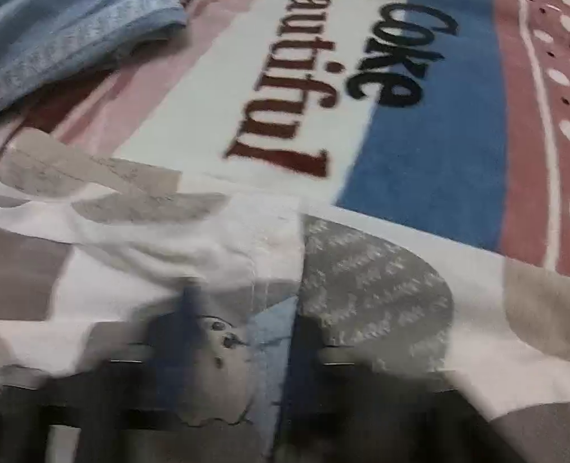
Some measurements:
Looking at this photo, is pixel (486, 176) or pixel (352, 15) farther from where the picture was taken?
pixel (352, 15)
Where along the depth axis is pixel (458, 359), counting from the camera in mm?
114
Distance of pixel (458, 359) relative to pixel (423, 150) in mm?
103
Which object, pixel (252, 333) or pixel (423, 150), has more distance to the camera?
pixel (423, 150)
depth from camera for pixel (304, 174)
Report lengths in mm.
171
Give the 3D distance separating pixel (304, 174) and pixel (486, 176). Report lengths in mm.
94
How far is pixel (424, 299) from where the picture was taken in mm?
125
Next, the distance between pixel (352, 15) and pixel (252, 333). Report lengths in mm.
253
